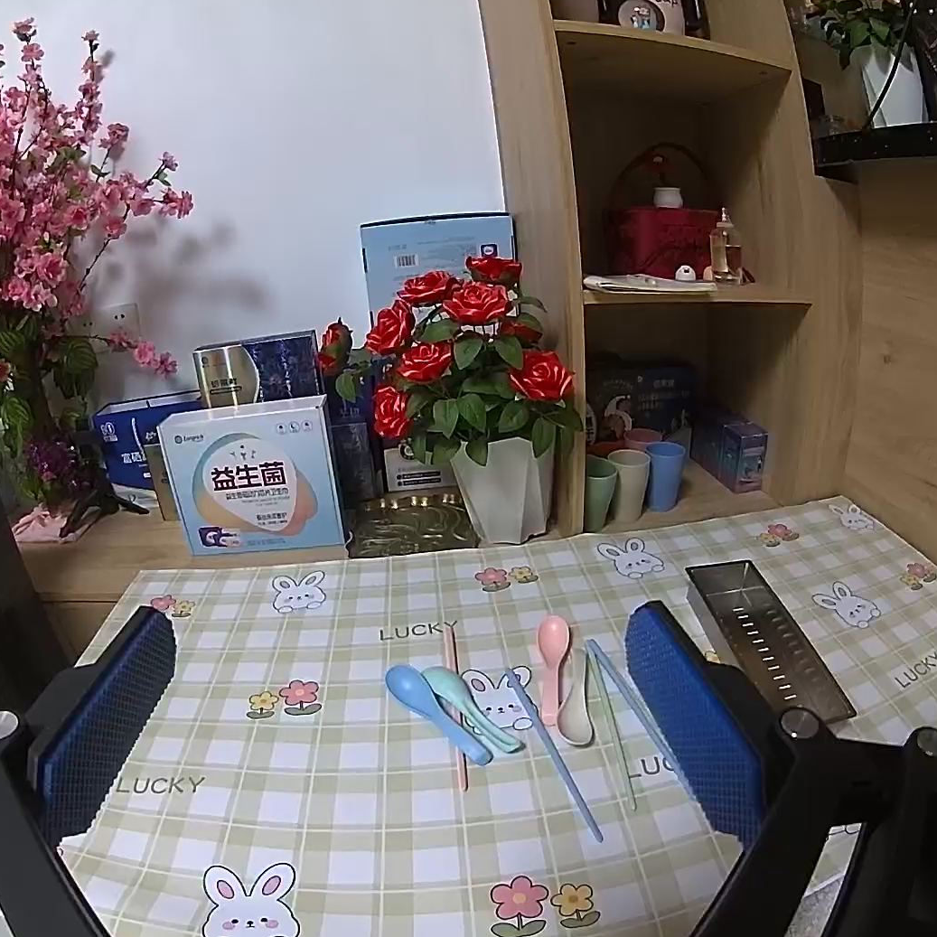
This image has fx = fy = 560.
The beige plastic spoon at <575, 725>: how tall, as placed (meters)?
about 0.017 m

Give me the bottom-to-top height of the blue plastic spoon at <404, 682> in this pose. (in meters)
about 0.022 m

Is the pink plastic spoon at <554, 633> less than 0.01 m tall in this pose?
no

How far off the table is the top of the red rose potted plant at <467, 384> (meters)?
about 0.376 m

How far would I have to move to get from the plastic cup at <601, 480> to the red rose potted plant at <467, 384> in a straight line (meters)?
about 0.279 m

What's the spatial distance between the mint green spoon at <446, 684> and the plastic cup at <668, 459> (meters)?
about 0.547 m

